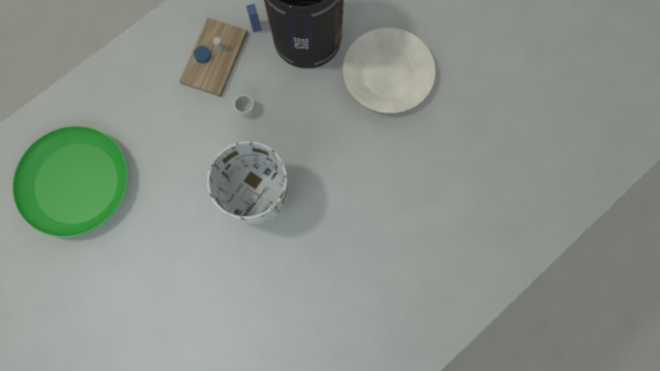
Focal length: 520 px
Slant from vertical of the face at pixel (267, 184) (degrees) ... 90
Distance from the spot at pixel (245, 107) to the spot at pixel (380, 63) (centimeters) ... 25.8
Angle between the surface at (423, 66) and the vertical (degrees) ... 66
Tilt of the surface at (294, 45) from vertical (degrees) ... 1
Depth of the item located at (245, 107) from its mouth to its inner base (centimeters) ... 2.5
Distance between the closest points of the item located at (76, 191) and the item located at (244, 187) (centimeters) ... 16.0
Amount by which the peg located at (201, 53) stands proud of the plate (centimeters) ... 1.2
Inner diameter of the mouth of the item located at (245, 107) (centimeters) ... 3.1
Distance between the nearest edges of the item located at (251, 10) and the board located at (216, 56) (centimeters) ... 0.9
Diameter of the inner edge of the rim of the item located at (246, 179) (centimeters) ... 11.6
